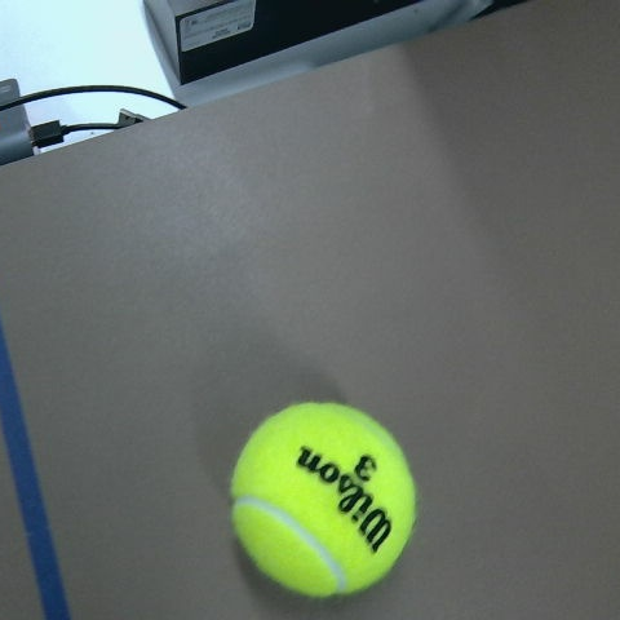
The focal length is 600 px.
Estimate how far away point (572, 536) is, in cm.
25.7
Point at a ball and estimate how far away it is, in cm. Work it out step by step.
Pixel: (322, 481)
Opposite edges: (233, 499), (415, 499)
Apparent span = 415 - 233 = 182 px
Physical span ≈ 6.6 cm
Distance = focal length * physical span / apparent span = 600 * 6.6 / 182 = 21.8 cm
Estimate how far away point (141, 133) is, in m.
0.299
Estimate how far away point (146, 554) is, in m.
0.245
